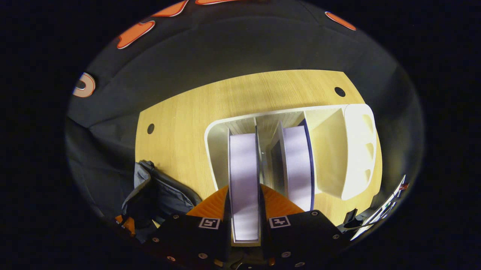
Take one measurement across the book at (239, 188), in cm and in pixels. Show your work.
True size ≈ 3.3 cm
Edges: (228, 188), (259, 188)
Size in the image = 259 − 228 = 31 px
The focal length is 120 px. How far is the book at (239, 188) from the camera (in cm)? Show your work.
Distance = focal length × true size / size in the image = 120 × 3.3 / 31 = 12.8 cm
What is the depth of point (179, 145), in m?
0.411
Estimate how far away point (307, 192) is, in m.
0.113
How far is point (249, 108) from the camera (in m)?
0.399
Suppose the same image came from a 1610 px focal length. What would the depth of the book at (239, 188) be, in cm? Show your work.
Distance = focal length × true size / size in the image = 1610 × 3.3 / 31 = 171.4 cm
